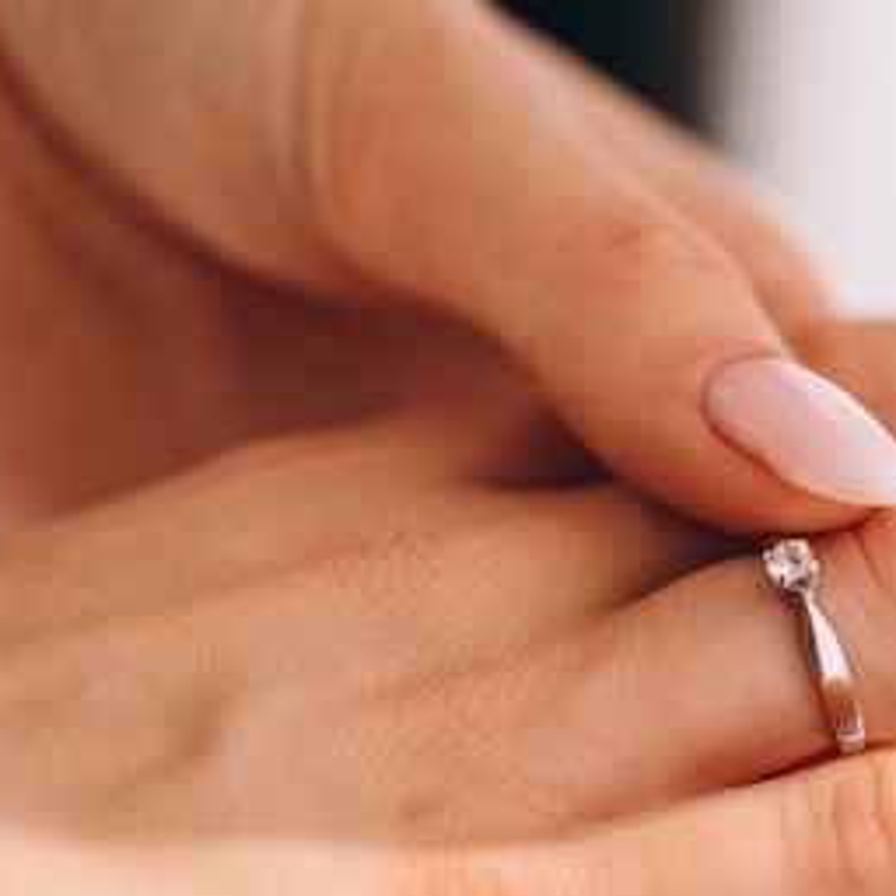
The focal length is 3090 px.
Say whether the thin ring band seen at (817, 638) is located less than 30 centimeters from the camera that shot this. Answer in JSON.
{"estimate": true}

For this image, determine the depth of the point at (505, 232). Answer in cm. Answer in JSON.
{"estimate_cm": 27.7}

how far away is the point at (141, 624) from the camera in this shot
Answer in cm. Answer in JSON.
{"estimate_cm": 25.6}

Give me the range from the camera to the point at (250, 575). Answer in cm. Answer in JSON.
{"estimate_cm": 26.4}

